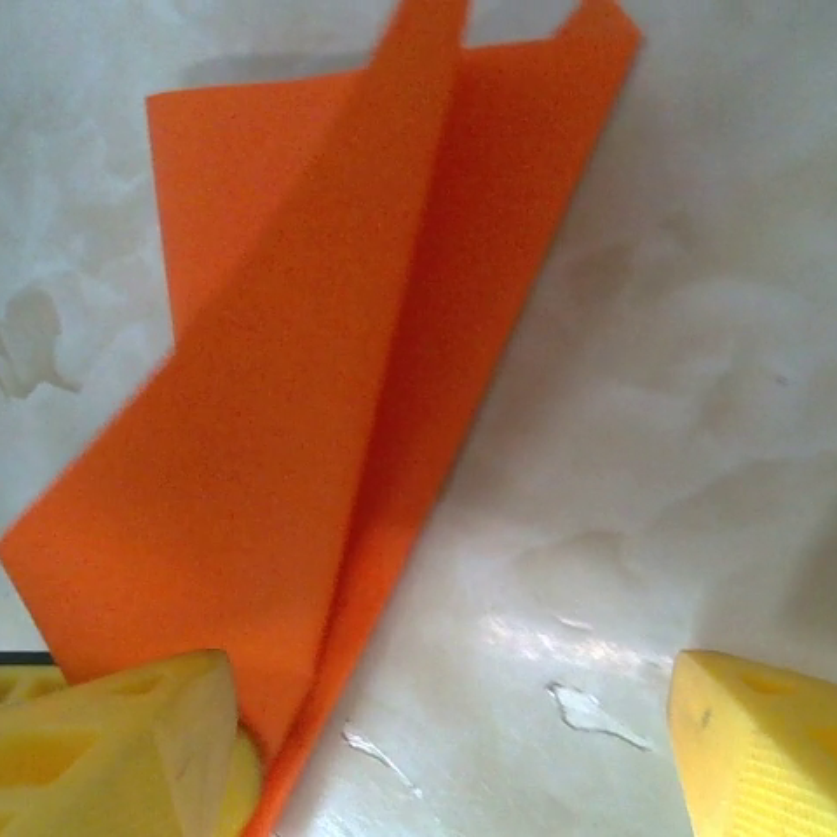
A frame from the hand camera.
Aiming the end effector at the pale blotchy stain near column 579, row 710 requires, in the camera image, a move down.
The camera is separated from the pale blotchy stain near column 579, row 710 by 11 centimetres.
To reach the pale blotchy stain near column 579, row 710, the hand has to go right.
